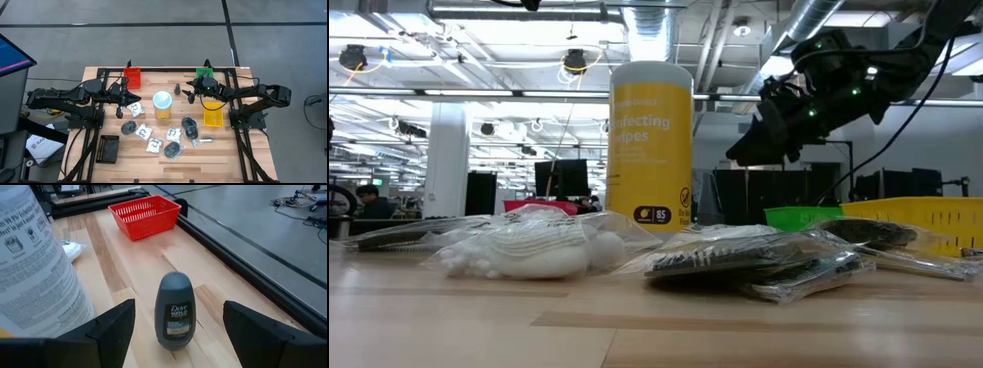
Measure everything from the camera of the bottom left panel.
Operator: From this photo, how wide is the upright Dove bottle near (175, 310)? I need it in centimeters.
Robot: Something like 4.2 centimeters.
Operator: what is distance of the upright Dove bottle near (175, 310) to the camera
I need it in centimeters.
Robot: About 15.7 centimeters.
